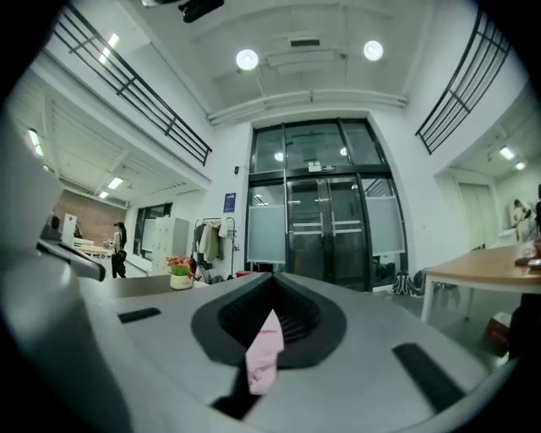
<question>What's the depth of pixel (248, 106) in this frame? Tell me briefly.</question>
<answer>Estimated at 3.08 m.</answer>
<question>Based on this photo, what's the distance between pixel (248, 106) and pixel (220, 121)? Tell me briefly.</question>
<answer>Roughly 1.03 m in a straight line.</answer>
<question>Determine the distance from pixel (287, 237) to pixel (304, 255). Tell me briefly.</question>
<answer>They're about 0.51 m apart.</answer>
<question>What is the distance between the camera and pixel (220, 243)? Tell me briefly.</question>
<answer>Approximately 2.48 m.</answer>
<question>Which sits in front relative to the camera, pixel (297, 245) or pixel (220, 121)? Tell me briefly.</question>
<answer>Pixel (297, 245) sits closer.</answer>
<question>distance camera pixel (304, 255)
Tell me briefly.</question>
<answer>2.43 m or so.</answer>
